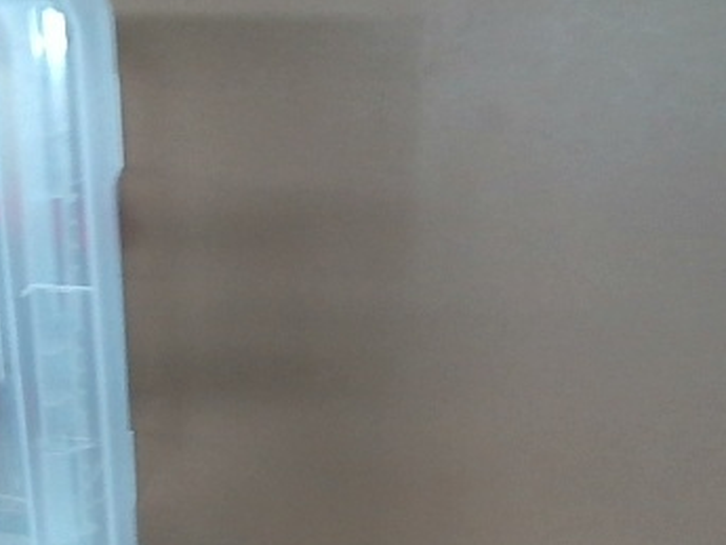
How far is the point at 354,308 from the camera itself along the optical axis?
1.833 feet

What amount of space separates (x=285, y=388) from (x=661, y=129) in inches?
11.97

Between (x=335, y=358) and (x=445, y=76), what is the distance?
0.201 m

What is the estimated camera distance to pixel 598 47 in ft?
1.689

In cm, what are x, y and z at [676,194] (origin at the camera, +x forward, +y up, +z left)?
(52.7, 5.0, -20.3)

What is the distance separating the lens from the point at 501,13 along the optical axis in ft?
1.692

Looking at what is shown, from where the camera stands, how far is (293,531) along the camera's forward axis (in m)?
0.593

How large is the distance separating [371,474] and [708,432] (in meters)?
0.238

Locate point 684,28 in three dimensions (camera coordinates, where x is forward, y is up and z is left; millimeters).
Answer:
(509, 150, -199)

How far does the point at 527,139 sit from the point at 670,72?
0.096 metres

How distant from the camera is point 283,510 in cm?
59.0

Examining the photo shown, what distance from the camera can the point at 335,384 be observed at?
22.43 inches

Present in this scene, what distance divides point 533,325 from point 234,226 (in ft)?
0.698

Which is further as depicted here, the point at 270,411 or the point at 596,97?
the point at 270,411

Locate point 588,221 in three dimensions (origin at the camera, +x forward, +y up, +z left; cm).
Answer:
(53.5, 3.3, -14.8)

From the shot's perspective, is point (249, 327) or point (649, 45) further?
point (249, 327)

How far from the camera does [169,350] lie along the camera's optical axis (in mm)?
574

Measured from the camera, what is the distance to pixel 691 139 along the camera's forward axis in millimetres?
520

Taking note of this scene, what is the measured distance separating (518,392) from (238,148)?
0.825ft

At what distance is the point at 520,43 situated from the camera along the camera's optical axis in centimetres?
51.8
